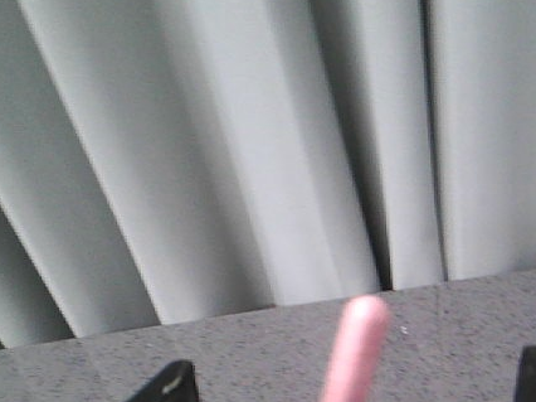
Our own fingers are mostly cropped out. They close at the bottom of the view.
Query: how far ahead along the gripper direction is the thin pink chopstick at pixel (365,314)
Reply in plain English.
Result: Approximately 0.012m.
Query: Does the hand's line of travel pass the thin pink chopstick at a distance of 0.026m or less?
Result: yes
